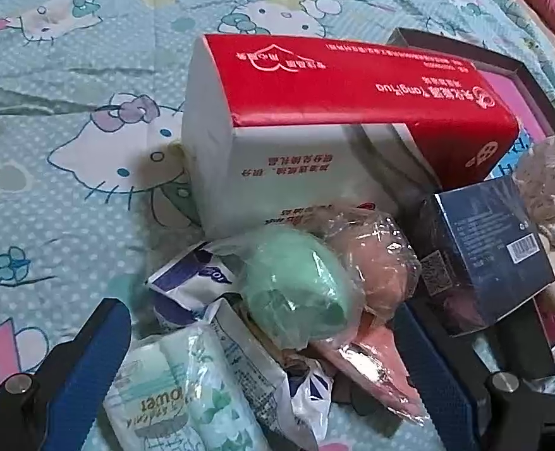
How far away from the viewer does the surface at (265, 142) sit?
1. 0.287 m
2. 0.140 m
2.
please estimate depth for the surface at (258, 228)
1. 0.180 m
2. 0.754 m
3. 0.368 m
1.
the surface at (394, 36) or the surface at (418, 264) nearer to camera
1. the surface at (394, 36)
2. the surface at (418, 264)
2.
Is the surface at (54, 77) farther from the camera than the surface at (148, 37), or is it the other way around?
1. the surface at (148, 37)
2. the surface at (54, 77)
1.
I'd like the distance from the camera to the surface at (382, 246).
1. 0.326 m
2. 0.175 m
2.
